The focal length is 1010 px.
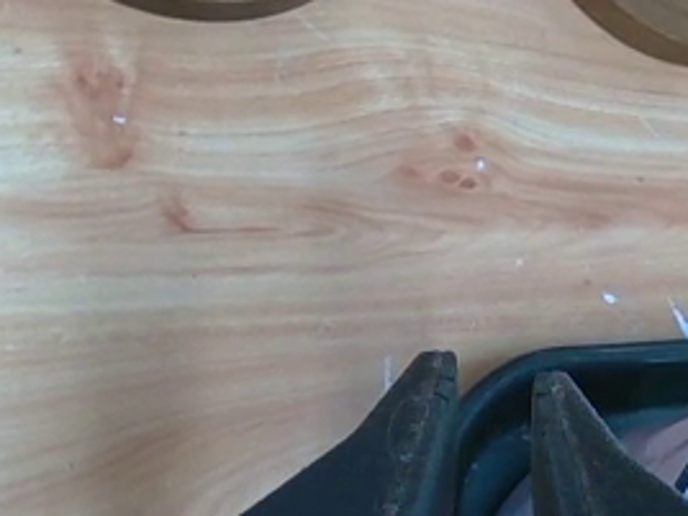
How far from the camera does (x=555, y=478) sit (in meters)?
0.10

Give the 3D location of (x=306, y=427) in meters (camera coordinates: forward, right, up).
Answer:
(0.239, -0.008, -0.040)

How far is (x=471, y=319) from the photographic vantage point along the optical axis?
0.26m

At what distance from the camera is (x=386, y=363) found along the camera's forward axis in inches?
9.75

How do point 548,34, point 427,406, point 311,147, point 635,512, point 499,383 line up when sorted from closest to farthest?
point 635,512, point 427,406, point 499,383, point 311,147, point 548,34

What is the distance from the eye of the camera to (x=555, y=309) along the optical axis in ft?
0.87

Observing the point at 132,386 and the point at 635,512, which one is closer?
the point at 635,512

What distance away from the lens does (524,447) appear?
0.820 ft

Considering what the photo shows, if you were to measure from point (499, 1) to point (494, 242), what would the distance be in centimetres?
7.1

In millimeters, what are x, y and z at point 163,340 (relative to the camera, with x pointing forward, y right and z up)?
(235, -40, -19)

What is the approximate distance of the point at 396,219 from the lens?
0.26 m

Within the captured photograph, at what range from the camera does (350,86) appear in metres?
0.26

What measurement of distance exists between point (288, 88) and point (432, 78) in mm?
40

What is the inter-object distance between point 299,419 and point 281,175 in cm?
6.0

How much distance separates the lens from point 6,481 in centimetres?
22.0

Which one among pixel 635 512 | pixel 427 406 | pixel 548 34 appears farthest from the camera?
pixel 548 34

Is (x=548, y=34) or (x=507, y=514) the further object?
(x=548, y=34)

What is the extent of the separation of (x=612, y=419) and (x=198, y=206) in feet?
0.39

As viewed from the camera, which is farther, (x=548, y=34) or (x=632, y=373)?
(x=548, y=34)

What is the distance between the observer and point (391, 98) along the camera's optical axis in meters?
0.27

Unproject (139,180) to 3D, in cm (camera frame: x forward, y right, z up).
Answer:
(24.2, -4.7, 1.8)

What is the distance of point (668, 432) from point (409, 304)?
0.266 ft

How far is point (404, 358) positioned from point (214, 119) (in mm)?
74
